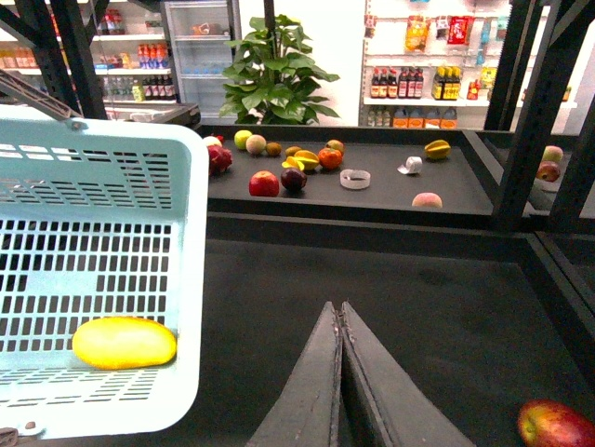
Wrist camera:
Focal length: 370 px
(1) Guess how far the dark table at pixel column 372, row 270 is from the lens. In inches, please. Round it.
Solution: About 33 in
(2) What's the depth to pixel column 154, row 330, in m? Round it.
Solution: About 0.43 m
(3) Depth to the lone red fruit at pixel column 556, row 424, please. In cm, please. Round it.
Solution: About 46 cm
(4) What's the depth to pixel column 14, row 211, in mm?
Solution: About 476 mm
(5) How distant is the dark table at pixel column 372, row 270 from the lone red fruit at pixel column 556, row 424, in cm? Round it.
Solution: About 43 cm
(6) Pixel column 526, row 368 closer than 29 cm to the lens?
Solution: No
